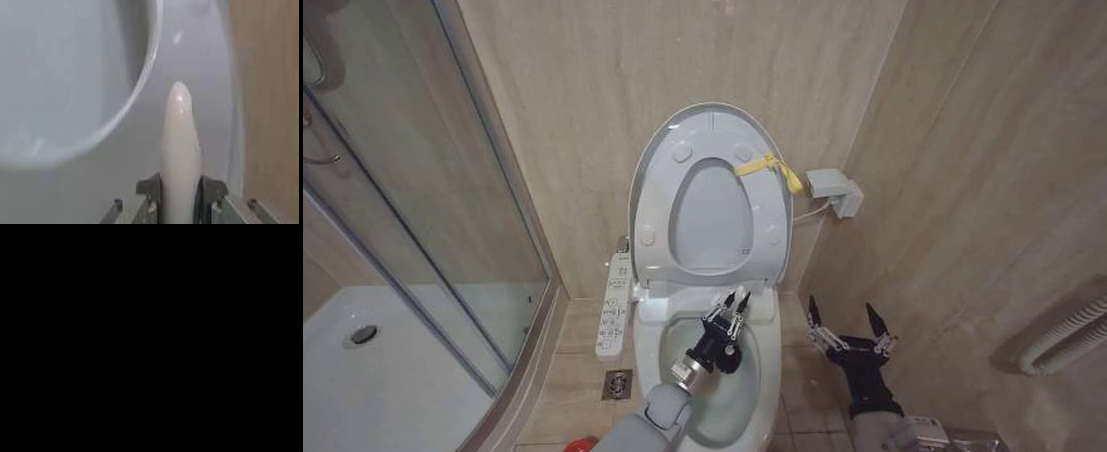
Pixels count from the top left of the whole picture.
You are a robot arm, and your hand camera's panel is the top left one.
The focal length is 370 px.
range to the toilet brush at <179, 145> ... 19 cm.
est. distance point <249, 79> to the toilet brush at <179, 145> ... 59 cm.
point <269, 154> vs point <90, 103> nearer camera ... Point <90, 103>.
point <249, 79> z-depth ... 74 cm.
